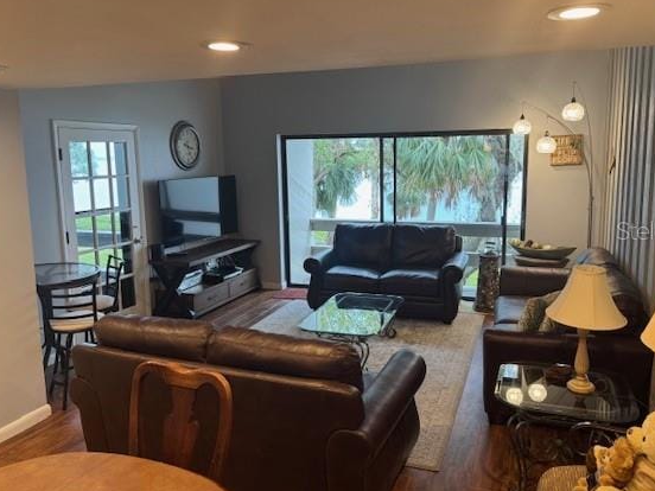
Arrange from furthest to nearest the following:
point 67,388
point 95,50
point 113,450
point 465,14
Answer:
1. point 67,388
2. point 113,450
3. point 95,50
4. point 465,14

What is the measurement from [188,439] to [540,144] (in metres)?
4.61

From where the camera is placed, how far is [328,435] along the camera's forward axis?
2284mm

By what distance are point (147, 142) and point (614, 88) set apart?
4.72 m

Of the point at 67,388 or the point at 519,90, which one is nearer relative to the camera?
the point at 67,388

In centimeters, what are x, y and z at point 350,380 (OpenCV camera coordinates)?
(10, 57, 234)

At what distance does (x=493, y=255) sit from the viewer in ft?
19.2

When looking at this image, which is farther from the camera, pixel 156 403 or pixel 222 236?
pixel 222 236

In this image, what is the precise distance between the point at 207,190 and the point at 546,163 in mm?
3806

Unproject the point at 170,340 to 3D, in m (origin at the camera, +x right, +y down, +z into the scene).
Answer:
(-0.74, 0.45, 2.64)

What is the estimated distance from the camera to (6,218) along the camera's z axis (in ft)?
11.4

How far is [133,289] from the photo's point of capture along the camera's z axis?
223 inches

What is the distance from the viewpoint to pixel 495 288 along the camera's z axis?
5.89 metres

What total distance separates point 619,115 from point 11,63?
15.0ft

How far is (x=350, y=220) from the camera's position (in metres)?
6.92

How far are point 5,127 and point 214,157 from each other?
363cm

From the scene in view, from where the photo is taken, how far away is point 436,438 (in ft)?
11.0

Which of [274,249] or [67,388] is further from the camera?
[274,249]

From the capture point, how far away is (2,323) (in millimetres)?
3505

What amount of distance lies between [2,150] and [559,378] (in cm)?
352

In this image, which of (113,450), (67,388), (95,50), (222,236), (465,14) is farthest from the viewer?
(222,236)

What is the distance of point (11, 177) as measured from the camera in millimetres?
3485

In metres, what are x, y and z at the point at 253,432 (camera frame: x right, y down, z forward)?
(-0.32, 0.80, 2.41)
